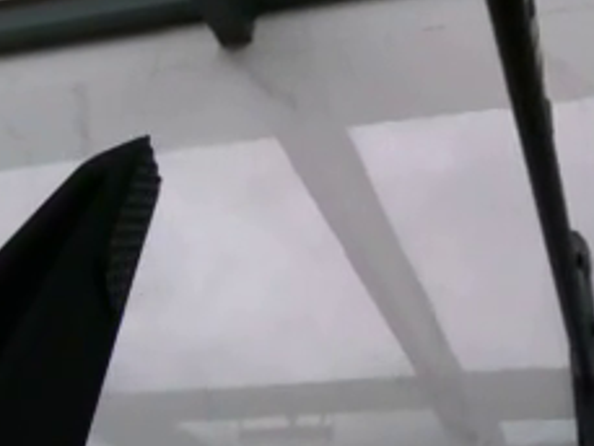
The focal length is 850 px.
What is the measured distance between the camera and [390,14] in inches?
56.38

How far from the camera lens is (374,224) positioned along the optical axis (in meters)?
1.232

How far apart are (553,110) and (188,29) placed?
2.280 feet

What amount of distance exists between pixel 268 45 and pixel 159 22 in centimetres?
22.8

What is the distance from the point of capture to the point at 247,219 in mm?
1310

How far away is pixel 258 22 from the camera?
152.1cm

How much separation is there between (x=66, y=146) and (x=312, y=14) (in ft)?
1.577

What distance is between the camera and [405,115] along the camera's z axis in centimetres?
131.5

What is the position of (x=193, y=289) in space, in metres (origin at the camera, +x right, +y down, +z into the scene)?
(-0.147, 0.097, 1.279)

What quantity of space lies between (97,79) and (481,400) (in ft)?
3.021

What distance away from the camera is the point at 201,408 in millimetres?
1175

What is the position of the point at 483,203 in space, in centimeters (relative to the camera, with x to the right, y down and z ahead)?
(27.0, -2.7, 119.0)

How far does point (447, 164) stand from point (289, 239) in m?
0.260

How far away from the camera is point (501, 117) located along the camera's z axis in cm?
124.7

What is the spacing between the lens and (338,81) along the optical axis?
4.572 feet

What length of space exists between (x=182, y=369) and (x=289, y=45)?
589 mm

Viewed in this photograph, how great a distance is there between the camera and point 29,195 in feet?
4.796

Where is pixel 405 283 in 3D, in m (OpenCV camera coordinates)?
(0.154, 0.085, 1.168)
